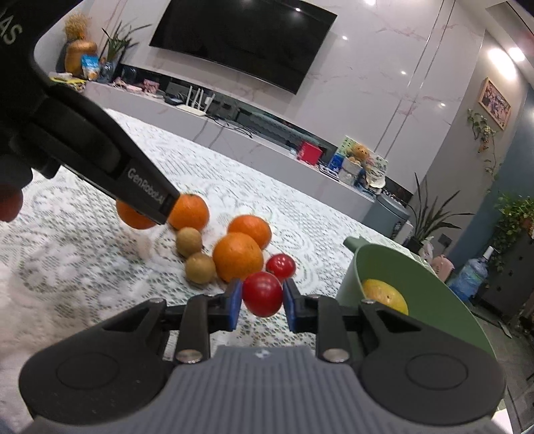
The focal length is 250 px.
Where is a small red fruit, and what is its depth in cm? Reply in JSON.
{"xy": [262, 288], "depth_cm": 14.5}
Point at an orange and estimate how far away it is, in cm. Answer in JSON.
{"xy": [238, 256], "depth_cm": 20.8}
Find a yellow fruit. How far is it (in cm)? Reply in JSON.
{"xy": [199, 264], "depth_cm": 19.6}
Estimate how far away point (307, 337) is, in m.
0.205
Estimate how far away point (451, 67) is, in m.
1.294
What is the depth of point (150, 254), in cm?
20.7
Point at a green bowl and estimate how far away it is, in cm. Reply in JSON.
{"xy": [433, 303], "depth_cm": 23.5}
